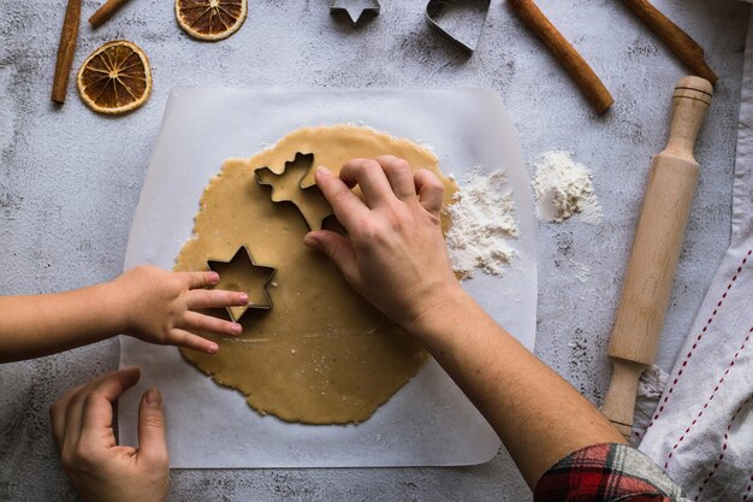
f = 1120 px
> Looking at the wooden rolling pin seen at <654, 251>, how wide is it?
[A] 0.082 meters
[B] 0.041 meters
B
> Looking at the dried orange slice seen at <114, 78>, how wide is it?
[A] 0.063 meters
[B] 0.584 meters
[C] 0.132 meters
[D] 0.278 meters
A
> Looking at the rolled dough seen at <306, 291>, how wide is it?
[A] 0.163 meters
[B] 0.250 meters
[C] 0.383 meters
B
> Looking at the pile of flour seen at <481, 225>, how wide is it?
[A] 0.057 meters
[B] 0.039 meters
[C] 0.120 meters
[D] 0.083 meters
A
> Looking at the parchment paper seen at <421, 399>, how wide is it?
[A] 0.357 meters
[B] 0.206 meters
A
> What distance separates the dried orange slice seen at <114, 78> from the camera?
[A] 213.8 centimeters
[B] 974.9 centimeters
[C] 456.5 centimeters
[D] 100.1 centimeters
D
